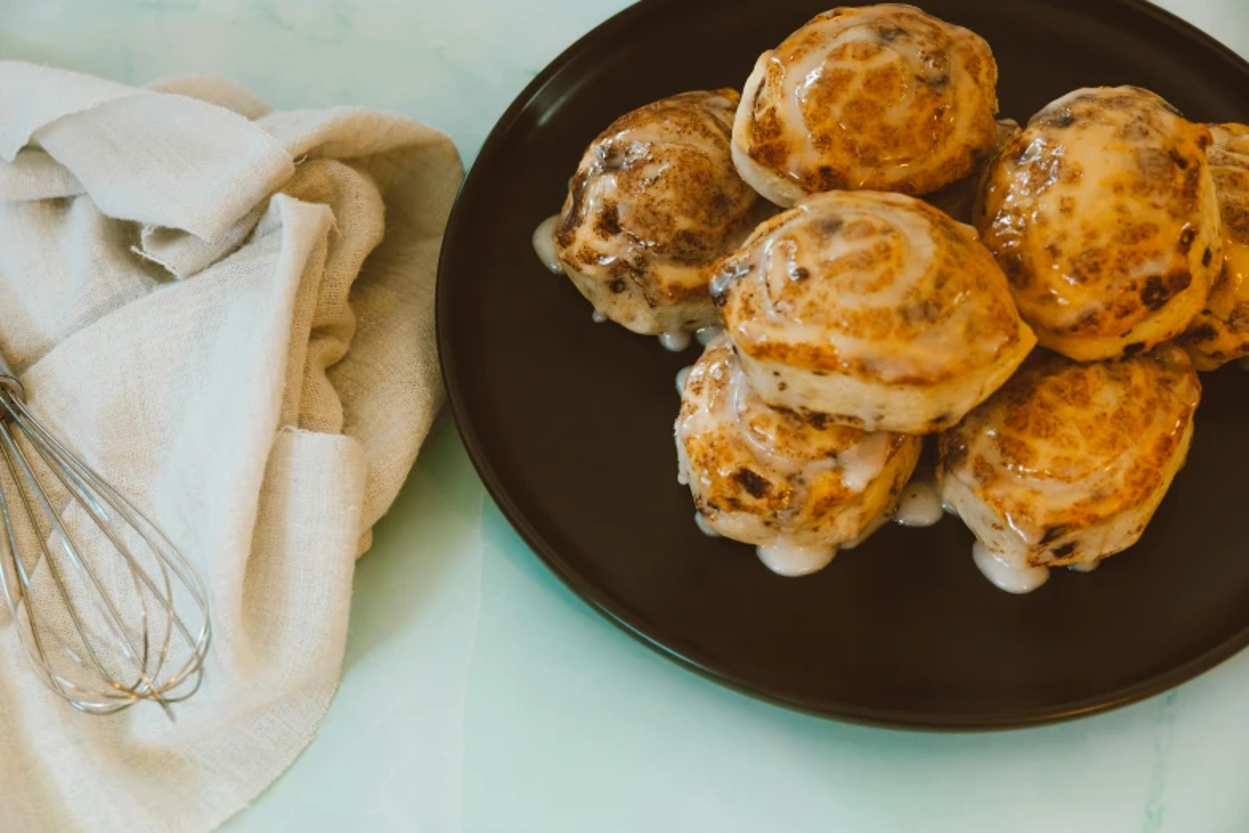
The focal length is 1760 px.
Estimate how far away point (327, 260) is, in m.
0.577
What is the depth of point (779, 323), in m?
0.476
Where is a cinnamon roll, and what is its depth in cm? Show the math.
Position in the image: (871, 313)
Edge pixels: (712, 278), (1031, 348)
Apparent size = sqrt((1031 - 712)^2 + (348 - 278)^2) = 327 px
Actual size ≈ 8.8 cm
Depth = focal length * actual size / apparent size = 1760 * 8.8 / 327 = 47.4 cm
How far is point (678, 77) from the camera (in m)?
0.615
